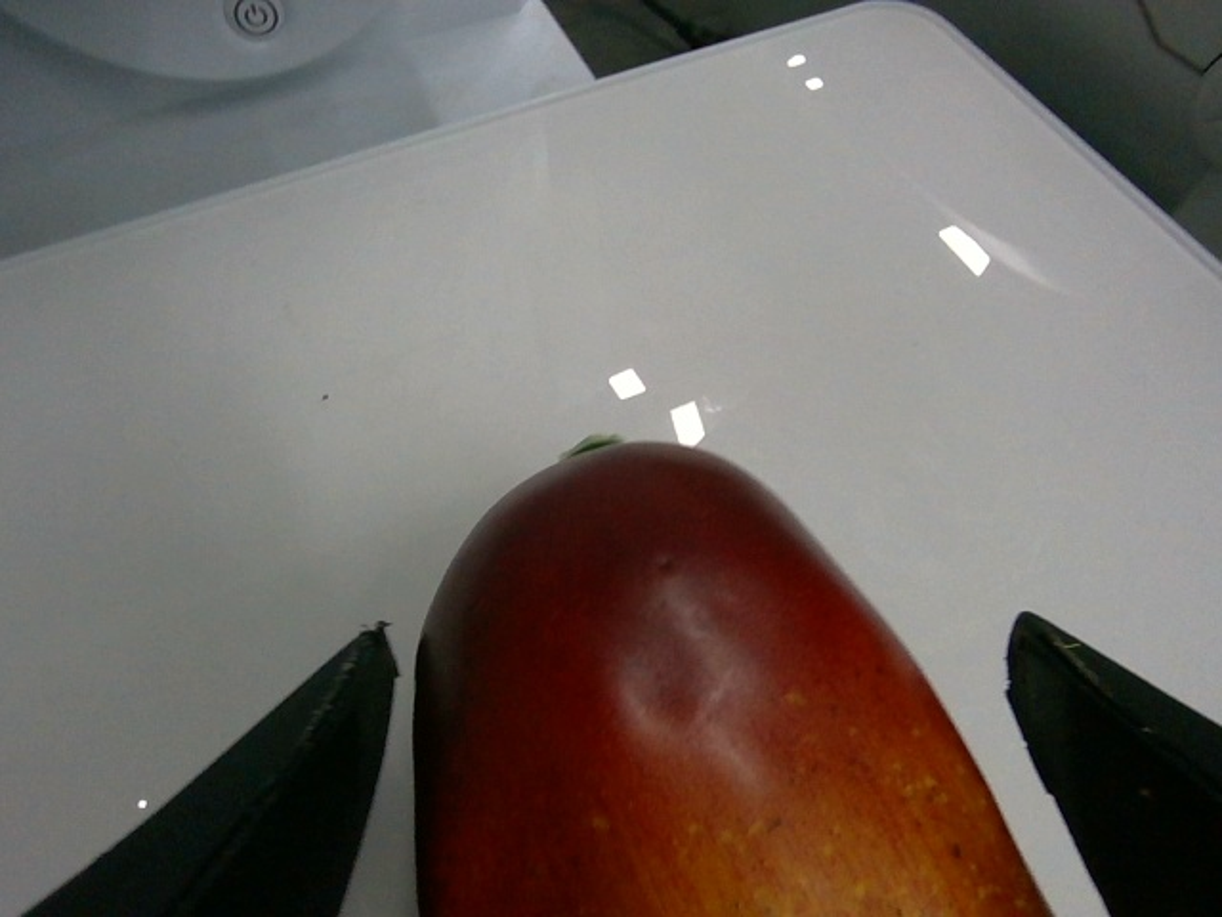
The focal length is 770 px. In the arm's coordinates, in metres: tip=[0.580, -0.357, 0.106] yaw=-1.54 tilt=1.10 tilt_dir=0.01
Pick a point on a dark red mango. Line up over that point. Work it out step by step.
Dark red mango: at (673, 725)
Spot straight below the gripper: (695, 646)
Gap right in the image ~ -0.004 m
Gap up in the image ~ -0.016 m
Image right, in the arm's axes = (cos(yaw), sin(yaw)) = (cos(-1.54), sin(-1.54)) = (0.031, -1.000)
Image up, in the arm's axes = (-sin(yaw), cos(yaw)) = (1.000, 0.031)
Move = gap right * image right + gap up * image up = -0.004 * (0.031, -1.000) + (-0.016) * (1.000, 0.031) = (-0.016, 0.004) m
New position = tip + move = (0.580, -0.357) + (-0.016, 0.004) = (0.564, -0.353) m
Length of the move = sqrt((-0.016)**2 + 0.004**2) = 0.016 m
Lined up before moving (within 0.02 m)? 0.016 < 0.02, so yes
